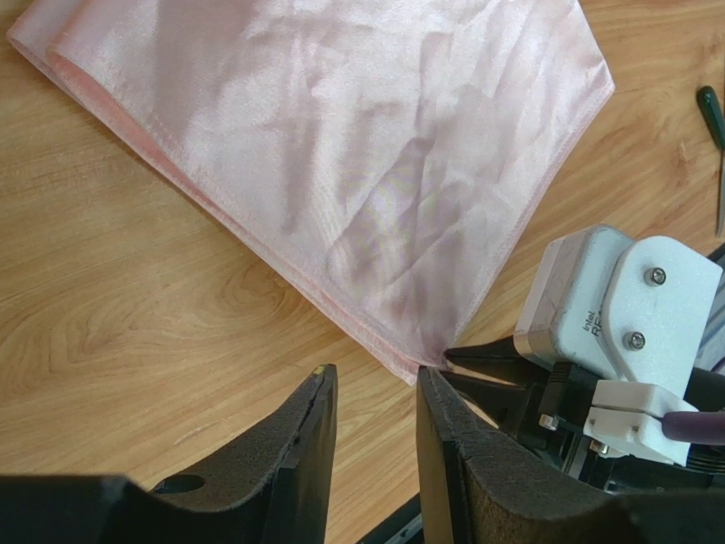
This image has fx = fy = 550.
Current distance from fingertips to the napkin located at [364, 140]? 0.148 metres
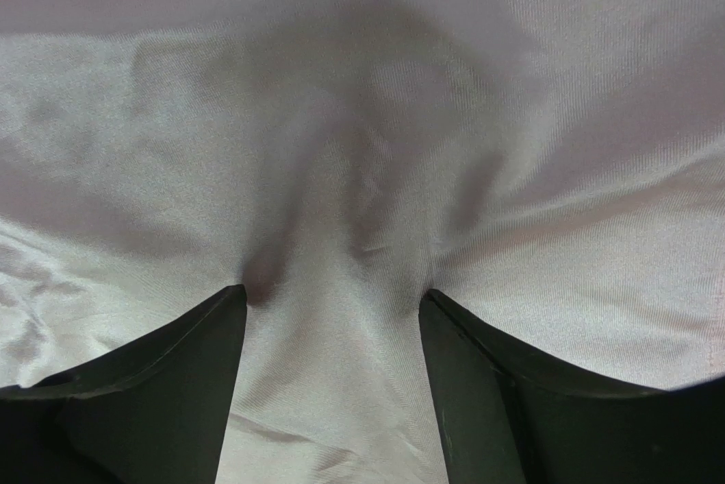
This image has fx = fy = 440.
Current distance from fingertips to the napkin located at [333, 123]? 0.058 metres
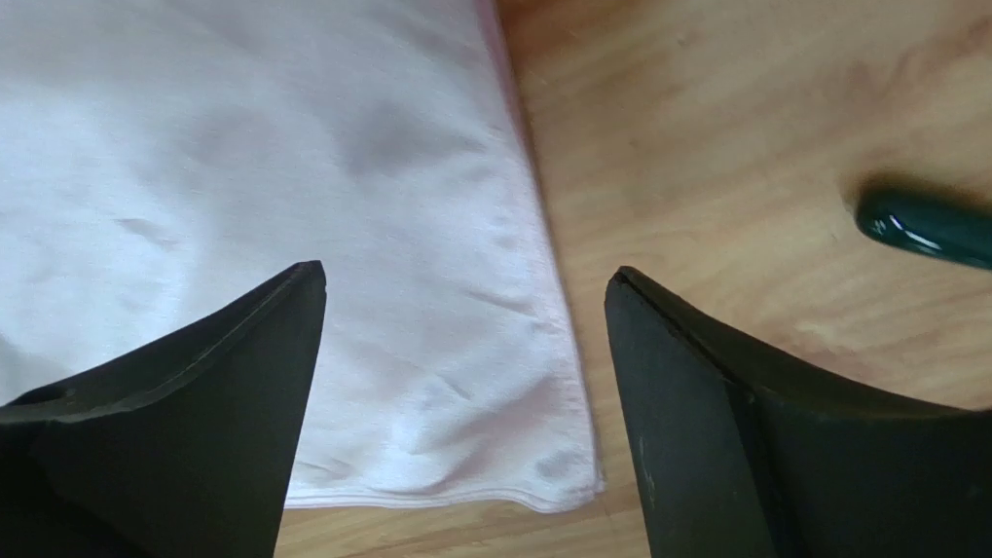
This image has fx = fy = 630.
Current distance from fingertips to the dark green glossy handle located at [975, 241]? 0.123 metres
